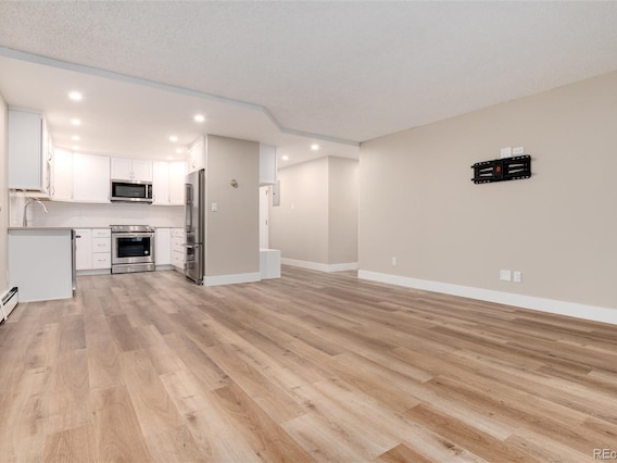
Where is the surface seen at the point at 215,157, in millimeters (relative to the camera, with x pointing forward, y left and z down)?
(5367, 1445, -1162)

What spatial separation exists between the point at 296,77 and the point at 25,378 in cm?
317

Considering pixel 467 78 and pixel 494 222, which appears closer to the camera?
pixel 467 78

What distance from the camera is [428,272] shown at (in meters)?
4.88

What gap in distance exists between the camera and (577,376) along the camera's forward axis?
2.04 meters

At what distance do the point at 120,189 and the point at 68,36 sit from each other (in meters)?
4.60

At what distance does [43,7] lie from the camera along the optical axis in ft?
7.70

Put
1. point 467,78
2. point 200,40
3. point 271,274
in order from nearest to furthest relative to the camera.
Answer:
point 200,40 < point 467,78 < point 271,274

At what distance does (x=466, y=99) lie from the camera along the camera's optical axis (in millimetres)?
3935

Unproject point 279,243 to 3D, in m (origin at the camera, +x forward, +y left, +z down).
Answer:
(8.30, 0.69, 0.30)

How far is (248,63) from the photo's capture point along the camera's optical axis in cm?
313

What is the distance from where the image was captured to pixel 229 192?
5.50 m

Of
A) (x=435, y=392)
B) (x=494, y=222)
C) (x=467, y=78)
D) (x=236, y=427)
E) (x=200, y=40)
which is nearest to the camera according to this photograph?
(x=236, y=427)

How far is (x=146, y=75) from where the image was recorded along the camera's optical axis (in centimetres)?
336

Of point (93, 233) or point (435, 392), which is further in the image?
point (93, 233)

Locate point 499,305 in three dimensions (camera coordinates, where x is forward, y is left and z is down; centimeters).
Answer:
(389, -220, 86)

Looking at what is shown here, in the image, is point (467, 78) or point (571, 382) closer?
point (571, 382)

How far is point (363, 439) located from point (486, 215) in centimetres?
357

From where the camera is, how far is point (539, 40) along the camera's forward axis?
269 cm

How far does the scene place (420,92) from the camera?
3.76 m

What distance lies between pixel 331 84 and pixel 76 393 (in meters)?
3.30

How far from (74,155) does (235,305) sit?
4.92m

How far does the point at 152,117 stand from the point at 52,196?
2.88 metres
